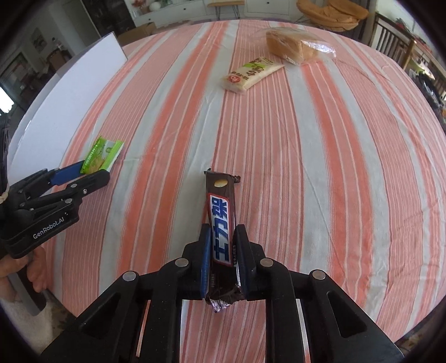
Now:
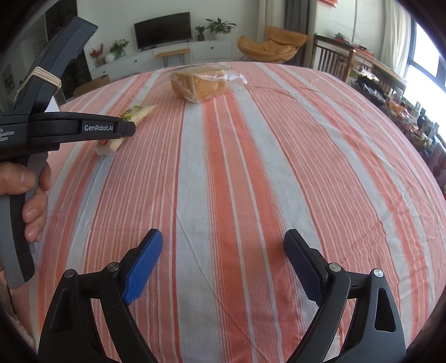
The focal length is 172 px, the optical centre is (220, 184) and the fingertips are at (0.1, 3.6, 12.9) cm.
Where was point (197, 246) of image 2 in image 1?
[319, 194]
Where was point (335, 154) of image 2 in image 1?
[402, 146]
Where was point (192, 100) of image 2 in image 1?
[292, 62]
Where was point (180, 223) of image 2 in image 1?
[306, 173]
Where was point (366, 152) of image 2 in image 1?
[421, 152]
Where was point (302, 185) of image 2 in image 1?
[382, 164]
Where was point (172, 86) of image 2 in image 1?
[268, 42]
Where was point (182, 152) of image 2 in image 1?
[297, 110]
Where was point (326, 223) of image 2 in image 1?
[393, 198]
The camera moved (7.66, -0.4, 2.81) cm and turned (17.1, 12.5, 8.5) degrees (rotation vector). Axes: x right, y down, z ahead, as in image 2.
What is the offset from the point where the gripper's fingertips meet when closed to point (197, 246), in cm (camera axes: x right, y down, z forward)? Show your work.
Same point in image 1: (319, 194)
Lens distortion: too large to triangulate
Depth by eye ≈ 11.4 cm
Right of the camera ≈ -1.6 cm
Down from the camera ≈ 4.3 cm
From the fingertips = (right, down, depth) - fingertips = (-1.6, 4.3, 11.4) - (0.1, 3.6, 12.9) = (-1.7, 0.7, -1.5) cm
If I closed now, would that point be between the fingertips? yes
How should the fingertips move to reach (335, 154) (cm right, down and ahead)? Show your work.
Same point in image 1: (402, 146)
Lens distortion: too large to triangulate
Depth by eye ≈ 16.9 cm
Right of the camera ≈ 13.6 cm
Down from the camera ≈ -3.6 cm
From the fingertips = (right, down, depth) - fingertips = (13.6, -3.6, 16.9) - (0.1, 3.6, 12.9) = (13.5, -7.2, 4.0) cm
If I closed now, would that point be between the fingertips? no
